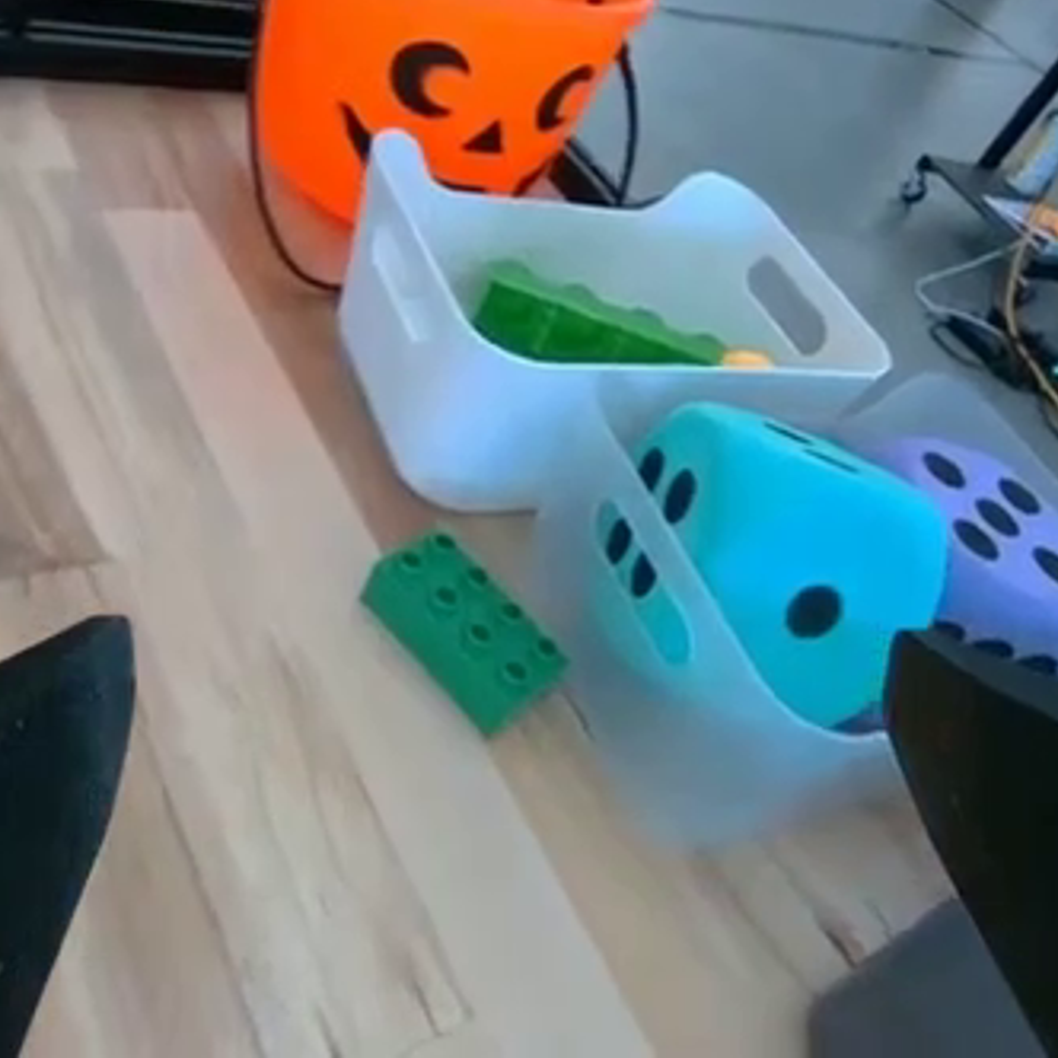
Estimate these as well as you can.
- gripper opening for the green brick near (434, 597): 3.5 centimeters
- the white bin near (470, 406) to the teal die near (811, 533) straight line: 11.7 centimeters
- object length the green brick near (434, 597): 6.3 centimeters
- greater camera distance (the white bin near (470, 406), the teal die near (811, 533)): the white bin
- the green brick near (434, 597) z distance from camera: 32.8 centimeters
